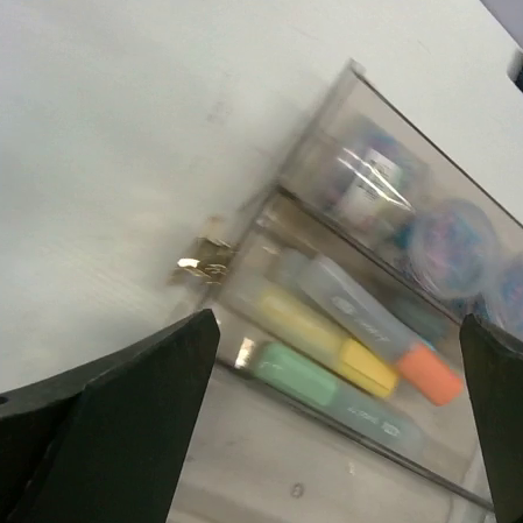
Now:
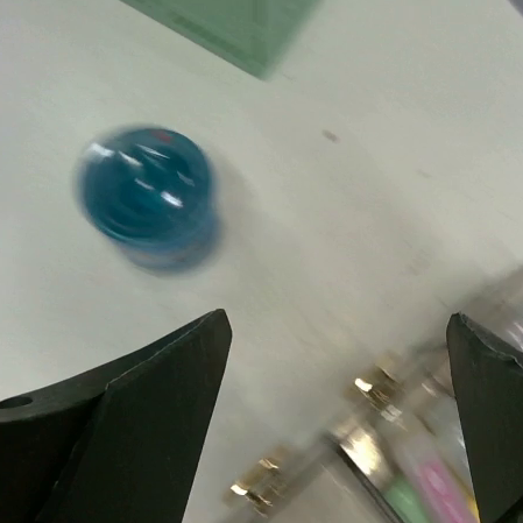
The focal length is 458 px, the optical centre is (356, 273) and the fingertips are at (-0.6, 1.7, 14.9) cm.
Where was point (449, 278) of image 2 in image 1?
[259, 120]
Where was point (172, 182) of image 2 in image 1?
out of view
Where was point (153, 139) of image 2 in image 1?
out of view
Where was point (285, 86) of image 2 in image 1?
out of view
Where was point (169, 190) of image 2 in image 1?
out of view
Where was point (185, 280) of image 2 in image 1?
out of view
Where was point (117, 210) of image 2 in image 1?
out of view
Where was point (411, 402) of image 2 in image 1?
[252, 264]
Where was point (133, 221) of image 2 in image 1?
out of view
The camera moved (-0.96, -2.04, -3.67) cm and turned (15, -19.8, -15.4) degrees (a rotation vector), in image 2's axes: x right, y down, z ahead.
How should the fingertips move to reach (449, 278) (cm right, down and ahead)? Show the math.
Match in image 1: (259, 120)
Lens distortion: small
Without the rotation = (259, 120) rotated by (-15, 19.8, 15.4) degrees = (445, 247)
Parallax in y = 247 - 278 = -31 px
Pixels from centre = 247 - 273 = -26 px
Depth = (focal length · move down - pixels from centre · move ahead) / parallax = (458 · (-2.04) - (-26) · (-3.67)) / (-31) = (-934.32 - 95.42) / (-31) = -1029.74 / (-31) = 33.2 cm
Right of the camera = (x - centre x) · depth / focal length = (449 - 356) · 33.2 / 458 = 6.7 cm
Down from the camera = (y - centre y) · depth / focal length = (278 - 273) · 33.2 / 458 = 0.4 cm
From the fingertips = (right, down, depth) - fingertips = (6.7, 0.4, 33.2) - (-0.6, 1.7, 14.9) = (7.3, -1.3, 18.3) cm
Between the fingers? no
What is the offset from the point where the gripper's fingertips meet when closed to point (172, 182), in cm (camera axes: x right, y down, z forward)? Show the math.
Match in image 1: out of view, so can't triangulate
Estimated depth ≈ 22.8 cm
Right of the camera = (x - centre x) · depth / focal length = (172 - 356) · 22.8 / 458 = -9.2 cm
Down from the camera = (y - centre y) · depth / focal length = (182 - 273) · 22.8 / 458 = -4.5 cm
From the fingertips = (right, down, depth) - fingertips = (-9.2, -4.5, 22.8) - (-0.6, 1.7, 14.9) = (-8.6, -6.2, 7.9) cm
Between the fingers? no
